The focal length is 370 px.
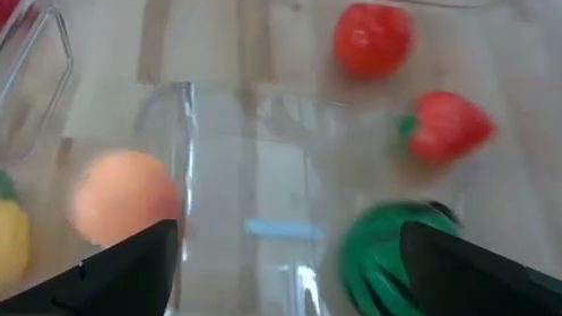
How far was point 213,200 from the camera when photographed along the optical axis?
226 mm

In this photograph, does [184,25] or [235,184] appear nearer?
[235,184]

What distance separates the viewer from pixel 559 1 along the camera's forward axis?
0.323 metres

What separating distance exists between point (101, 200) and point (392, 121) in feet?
0.634

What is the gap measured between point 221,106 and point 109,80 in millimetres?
85

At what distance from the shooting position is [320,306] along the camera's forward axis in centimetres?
20.4

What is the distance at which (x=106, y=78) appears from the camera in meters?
0.259

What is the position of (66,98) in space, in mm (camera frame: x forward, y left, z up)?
(250, 152, 42)

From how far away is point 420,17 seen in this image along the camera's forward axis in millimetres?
306

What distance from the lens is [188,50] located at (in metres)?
0.275

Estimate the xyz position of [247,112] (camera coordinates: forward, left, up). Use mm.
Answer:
(256, 24, 32)

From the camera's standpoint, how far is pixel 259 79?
0.881ft

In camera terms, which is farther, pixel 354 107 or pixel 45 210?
pixel 354 107

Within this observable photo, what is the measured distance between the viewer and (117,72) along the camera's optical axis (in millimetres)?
262

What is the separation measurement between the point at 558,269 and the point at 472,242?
0.051 m

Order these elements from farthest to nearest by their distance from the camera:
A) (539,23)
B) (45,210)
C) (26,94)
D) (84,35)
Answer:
(539,23) > (84,35) > (26,94) > (45,210)

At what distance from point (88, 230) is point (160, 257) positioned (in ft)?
0.345

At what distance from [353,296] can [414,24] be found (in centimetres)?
22.9

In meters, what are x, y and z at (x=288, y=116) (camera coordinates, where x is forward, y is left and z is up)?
(0.256, -0.005, 0.028)

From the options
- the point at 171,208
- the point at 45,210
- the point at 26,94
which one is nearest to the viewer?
the point at 171,208

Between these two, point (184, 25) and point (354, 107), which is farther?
point (184, 25)

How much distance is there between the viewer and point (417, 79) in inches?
10.97

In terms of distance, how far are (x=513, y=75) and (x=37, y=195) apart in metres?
0.344
